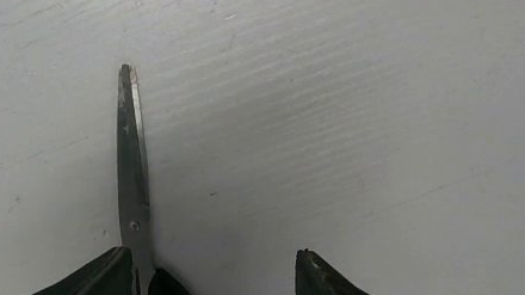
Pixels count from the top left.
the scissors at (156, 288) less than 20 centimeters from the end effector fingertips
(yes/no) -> yes
